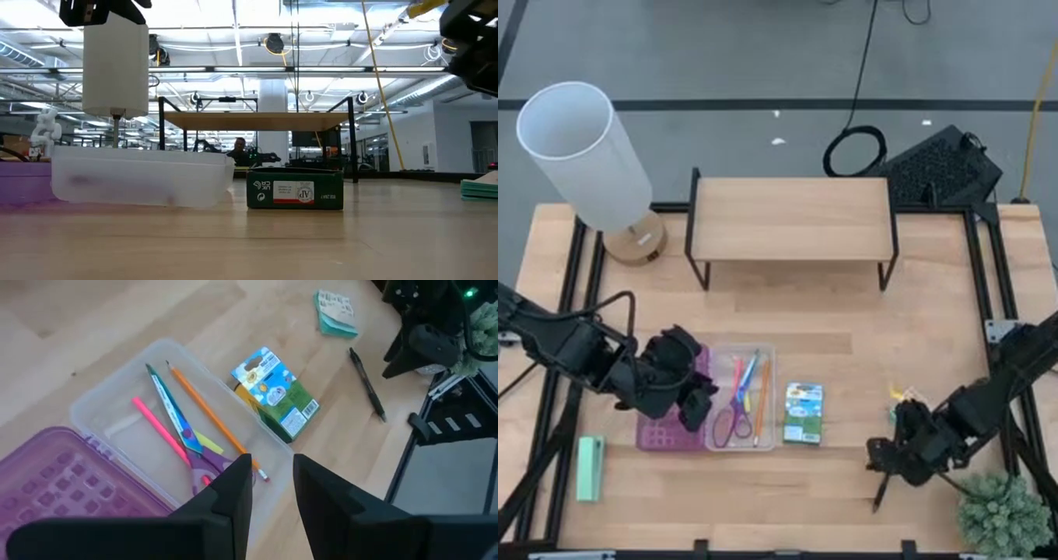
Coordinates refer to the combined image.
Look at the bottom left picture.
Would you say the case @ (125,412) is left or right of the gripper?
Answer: left
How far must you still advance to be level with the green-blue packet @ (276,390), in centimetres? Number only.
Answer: 22.3
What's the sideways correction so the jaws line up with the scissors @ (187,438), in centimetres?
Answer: left 7.9
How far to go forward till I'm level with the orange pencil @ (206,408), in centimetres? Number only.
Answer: 19.3
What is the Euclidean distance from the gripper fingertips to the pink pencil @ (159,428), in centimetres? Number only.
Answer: 19.8
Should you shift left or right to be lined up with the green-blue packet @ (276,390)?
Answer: right
